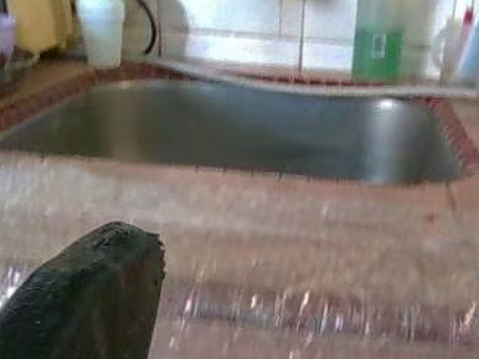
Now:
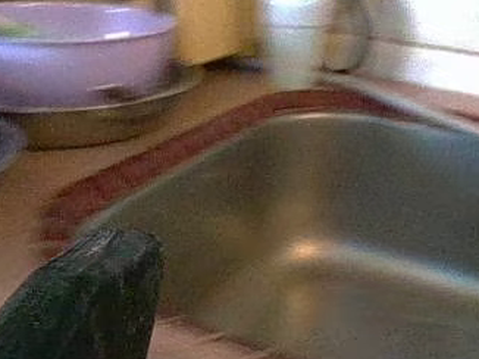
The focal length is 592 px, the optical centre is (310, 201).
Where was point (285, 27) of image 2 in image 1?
[95, 23]
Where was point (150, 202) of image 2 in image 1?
[23, 133]
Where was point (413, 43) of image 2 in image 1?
[187, 30]
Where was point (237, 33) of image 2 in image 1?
[58, 28]
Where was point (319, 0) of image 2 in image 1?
[115, 2]
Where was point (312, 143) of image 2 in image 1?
[125, 103]
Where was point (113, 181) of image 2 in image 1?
out of view
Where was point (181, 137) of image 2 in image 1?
[33, 96]
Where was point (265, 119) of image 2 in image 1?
[88, 87]
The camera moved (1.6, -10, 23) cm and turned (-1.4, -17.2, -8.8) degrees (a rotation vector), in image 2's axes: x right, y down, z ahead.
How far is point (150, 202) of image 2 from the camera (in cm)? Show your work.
Same point in image 1: (23, 133)
Lens distortion: small
Corrected for the turn = (23, 133) rotated by (1.4, 17.2, 8.8) degrees = (232, 98)
Shift in y = 98 - 202 = -104 px
Pixels from centre = 98 - 201 = -103 px
Depth = (focal length · move down - pixels from centre · move ahead) / shift = (592 · (-10) - (-103) · 23) / (-104) = (-5920 - (-2369)) / (-104) = -3551 / (-104) = 34.1 cm
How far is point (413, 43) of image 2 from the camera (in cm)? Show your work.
Same point in image 1: (187, 30)
Lens distortion: small
Corrected for the turn = (187, 30) rotated by (1.4, 17.2, 8.8) degrees = (394, 13)
Shift in y = 13 - 43 = -30 px
Pixels from centre = 13 - 201 = -188 px
Depth = (focal length · move down - pixels from centre · move ahead) / shift = (592 · (-10) - (-188) · 23) / (-30) = (-5920 - (-4324)) / (-30) = -1596 / (-30) = 53.2 cm
